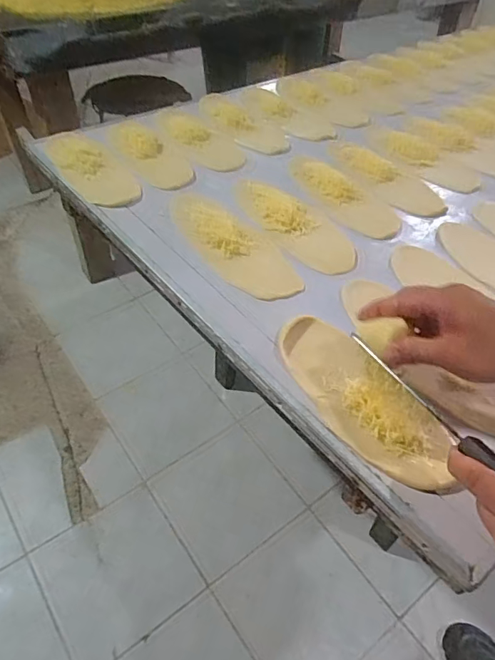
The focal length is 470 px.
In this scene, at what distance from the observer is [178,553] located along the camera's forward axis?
113.2 cm

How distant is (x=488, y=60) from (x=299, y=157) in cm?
73.2

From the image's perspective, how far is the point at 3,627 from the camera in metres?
0.975

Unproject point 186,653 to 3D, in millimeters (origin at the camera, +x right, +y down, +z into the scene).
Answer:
(-128, 682, 978)

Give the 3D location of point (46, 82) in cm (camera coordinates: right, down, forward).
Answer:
(-57.8, -71.4, 134.0)

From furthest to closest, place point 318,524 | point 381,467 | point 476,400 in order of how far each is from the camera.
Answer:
point 318,524 → point 476,400 → point 381,467

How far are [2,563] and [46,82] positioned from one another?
1279 mm

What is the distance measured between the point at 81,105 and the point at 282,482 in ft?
4.366

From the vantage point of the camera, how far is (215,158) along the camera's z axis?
724 millimetres

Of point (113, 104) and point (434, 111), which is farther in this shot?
point (113, 104)

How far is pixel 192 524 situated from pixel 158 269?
841 mm

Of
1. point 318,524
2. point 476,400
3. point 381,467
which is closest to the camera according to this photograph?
point 381,467

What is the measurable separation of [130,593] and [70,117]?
4.377 feet

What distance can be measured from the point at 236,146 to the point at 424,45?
2.369 feet

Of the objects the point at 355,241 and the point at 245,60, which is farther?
the point at 245,60

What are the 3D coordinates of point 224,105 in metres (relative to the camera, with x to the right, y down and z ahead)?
(-0.042, -0.410, 0.848)

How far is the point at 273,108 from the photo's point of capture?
0.854 meters

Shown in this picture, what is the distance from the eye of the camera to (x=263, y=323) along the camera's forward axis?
0.505 m

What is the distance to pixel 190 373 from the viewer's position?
1320 mm

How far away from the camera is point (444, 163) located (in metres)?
0.764

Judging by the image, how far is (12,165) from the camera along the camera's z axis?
2228 mm

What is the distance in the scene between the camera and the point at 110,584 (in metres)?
1.063
